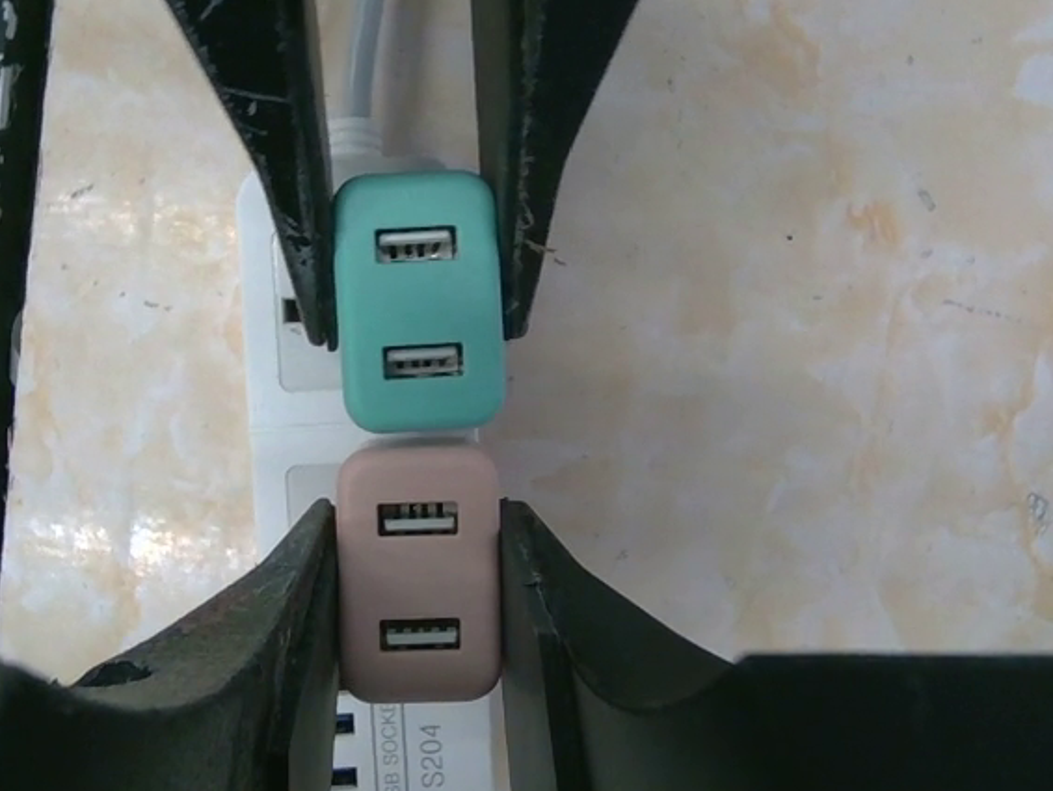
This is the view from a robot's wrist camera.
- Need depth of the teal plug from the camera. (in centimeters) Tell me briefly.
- Roughly 12 centimetres.
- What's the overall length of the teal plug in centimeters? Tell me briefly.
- It comes to about 4 centimetres.
